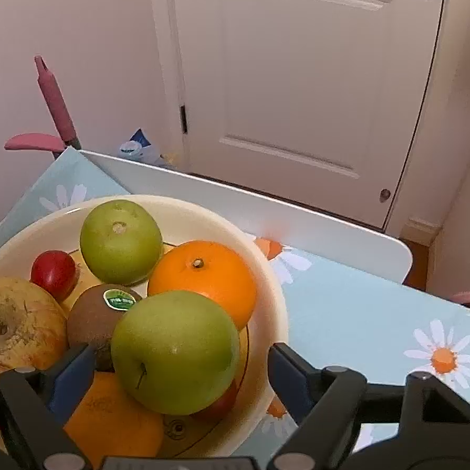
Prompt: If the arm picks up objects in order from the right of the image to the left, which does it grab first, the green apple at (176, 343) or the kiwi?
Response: the green apple

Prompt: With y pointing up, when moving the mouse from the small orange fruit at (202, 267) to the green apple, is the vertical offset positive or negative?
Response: negative

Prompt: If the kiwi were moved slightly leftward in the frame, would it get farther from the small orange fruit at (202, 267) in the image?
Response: yes

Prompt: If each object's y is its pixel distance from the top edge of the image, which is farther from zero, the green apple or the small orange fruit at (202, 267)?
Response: the green apple

